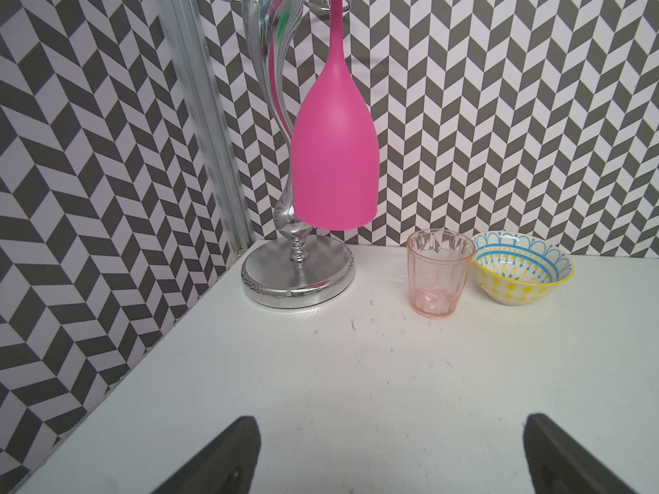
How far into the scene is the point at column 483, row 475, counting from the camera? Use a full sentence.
Relative to the camera, the point at column 483, row 475 sits at a depth of 17.5 cm.
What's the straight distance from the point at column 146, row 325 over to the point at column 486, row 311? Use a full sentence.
The distance from the point at column 146, row 325 to the point at column 486, row 311 is 41.9 cm.
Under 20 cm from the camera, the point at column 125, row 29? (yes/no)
No.
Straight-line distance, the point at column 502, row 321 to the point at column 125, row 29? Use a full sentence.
As the crow flies, the point at column 502, row 321 to the point at column 125, row 29 is 52.2 cm.
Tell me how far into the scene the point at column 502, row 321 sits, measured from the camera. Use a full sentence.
From the lens, the point at column 502, row 321 is about 29.1 cm away.
